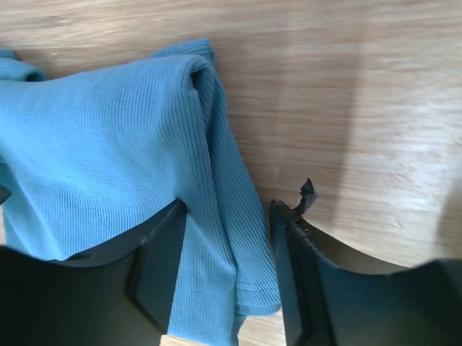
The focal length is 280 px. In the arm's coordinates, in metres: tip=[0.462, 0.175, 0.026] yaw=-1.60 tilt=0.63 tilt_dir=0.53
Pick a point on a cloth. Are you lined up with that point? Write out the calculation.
Cloth: at (103, 145)
Going straight down, the gripper lands at: (226, 206)
Offset right in the image ≈ -0.052 m
Offset up in the image ≈ 0.033 m
Image right, in the arm's axes = (cos(yaw), sin(yaw)) = (cos(-1.60), sin(-1.60)) = (-0.029, -1.000)
Image up, in the arm's axes = (-sin(yaw), cos(yaw)) = (1.000, -0.029)
Move = offset right * image right + offset up * image up = -0.052 * (-0.029, -1.000) + 0.033 * (1.000, -0.029) = (0.035, 0.051) m
New position = tip + move = (0.462, 0.175) + (0.035, 0.051) = (0.497, 0.226) m
Distance to move = sqrt(0.035^2 + 0.051^2) = 0.062 m
Lined up (within 0.02 m)? 0.062 >= 0.02, so no
